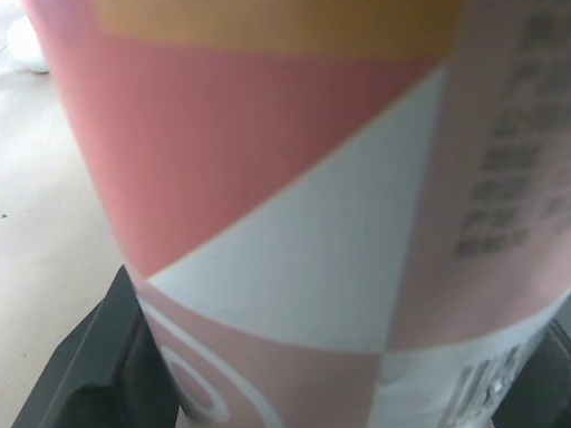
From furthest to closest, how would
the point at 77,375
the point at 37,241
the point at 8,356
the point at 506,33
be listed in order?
the point at 37,241, the point at 8,356, the point at 77,375, the point at 506,33

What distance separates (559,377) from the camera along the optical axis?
5.9cm

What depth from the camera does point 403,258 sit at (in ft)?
0.15

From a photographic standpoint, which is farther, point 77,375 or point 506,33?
point 77,375

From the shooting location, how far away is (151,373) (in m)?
0.06

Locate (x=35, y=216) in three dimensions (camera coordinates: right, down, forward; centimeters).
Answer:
(-8.5, 0.1, 14.7)

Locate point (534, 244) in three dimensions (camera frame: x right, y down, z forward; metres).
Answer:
(0.028, 0.003, 0.048)

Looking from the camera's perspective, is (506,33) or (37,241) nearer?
(506,33)

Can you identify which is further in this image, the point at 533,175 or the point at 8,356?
the point at 8,356

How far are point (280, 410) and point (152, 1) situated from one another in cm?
4.7

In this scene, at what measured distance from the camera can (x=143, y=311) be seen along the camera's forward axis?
60 mm

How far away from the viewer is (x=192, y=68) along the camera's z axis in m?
0.04

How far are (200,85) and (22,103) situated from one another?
0.750 ft

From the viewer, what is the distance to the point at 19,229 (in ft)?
0.47

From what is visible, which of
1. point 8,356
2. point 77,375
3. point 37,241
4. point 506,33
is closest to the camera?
point 506,33

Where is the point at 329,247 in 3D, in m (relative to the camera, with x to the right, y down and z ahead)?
(0.004, 0.003, 0.044)

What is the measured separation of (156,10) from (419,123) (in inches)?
0.97

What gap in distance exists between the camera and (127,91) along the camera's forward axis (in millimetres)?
44

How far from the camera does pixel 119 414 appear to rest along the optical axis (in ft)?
0.19

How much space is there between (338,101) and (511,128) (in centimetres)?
1.6

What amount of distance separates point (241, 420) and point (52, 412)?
2.4 cm

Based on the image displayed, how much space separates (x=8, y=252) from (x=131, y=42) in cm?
12.0

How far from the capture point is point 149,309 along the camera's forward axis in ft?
0.19
